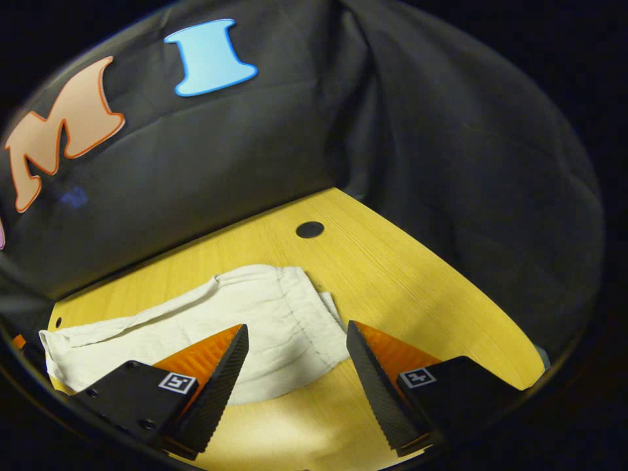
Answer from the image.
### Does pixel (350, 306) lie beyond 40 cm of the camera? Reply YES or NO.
NO

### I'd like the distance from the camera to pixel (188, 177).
Roughly 34 cm from the viewpoint.

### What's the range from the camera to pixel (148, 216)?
That's 34 cm.

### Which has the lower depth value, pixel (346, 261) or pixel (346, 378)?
Pixel (346, 378), by the look of it.

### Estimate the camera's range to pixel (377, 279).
Its depth is about 28 cm.

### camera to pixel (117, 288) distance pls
That's 32 cm.

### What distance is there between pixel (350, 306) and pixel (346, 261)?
roughly 9 cm

